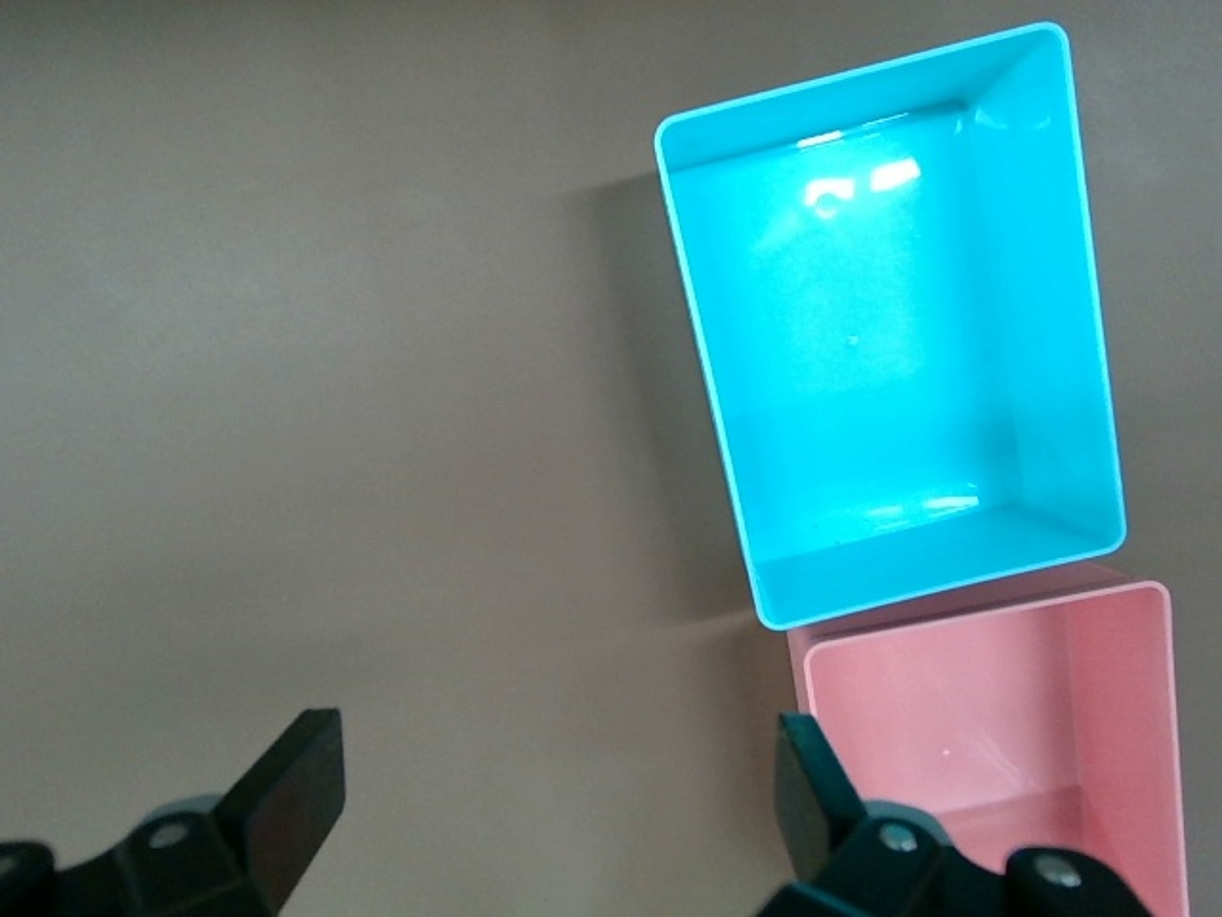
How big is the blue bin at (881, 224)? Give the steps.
Actual size ≈ 31.5 cm
Opposite edges: (855, 70), (968, 583)
Size in the image = sqrt((968 - 855)^2 + (583 - 70)^2) = 525 px
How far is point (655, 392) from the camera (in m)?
0.544
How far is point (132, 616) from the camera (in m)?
0.569
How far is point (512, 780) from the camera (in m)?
0.600
